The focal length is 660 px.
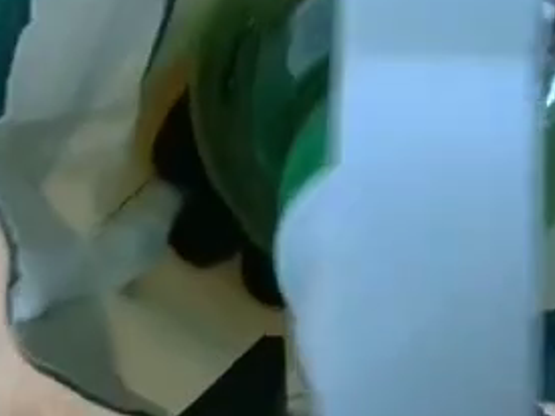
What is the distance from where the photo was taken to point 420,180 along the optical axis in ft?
0.184

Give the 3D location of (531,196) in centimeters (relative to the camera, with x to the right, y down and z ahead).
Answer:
(2.2, -0.1, 5.6)

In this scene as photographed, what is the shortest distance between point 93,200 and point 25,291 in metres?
0.021

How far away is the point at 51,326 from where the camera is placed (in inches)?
4.12

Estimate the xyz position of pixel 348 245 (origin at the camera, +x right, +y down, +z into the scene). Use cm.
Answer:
(0.6, 0.3, 5.7)

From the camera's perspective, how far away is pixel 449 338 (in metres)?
0.056

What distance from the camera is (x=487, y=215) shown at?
0.056 m

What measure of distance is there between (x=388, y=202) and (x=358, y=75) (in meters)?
0.011

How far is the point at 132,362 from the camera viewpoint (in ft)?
0.376

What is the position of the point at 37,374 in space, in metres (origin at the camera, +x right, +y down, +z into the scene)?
(-0.099, 0.069, 0.265)

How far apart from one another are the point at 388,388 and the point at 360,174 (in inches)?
0.74

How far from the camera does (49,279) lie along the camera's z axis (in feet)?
0.345

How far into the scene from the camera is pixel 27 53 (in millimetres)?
95

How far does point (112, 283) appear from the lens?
0.384ft

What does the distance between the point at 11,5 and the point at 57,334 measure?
5.1cm

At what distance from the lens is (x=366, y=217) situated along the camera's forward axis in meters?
0.057
